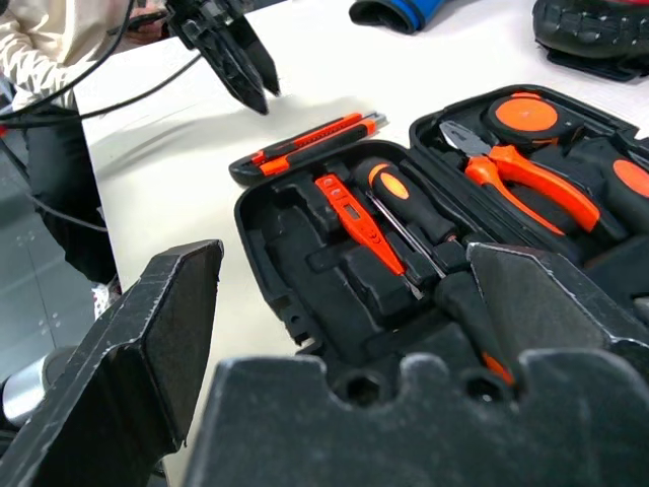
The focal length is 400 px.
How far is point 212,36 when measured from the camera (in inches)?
12.72

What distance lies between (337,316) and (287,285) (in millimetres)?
37

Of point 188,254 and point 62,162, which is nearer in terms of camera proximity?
point 188,254

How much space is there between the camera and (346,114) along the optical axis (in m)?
0.395

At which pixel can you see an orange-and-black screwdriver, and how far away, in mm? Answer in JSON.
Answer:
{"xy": [406, 198], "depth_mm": 271}

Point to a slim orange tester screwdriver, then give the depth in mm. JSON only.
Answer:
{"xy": [360, 219], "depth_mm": 267}

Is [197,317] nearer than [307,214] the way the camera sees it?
Yes

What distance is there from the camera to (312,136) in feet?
1.167

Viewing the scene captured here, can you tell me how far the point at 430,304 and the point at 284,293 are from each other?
8.2 cm

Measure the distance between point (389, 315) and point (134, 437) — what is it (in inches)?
6.81

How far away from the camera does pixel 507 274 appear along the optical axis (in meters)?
0.084

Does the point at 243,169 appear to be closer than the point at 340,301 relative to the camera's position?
No

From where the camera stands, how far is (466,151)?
0.963ft

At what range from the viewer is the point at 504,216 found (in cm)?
24.5

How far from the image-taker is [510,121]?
308 millimetres

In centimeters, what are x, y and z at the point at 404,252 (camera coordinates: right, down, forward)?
(4.9, 0.6, 24.6)

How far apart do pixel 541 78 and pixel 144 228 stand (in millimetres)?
398

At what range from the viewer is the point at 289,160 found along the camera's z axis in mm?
335

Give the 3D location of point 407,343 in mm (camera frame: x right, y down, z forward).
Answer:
(44, 53, 212)
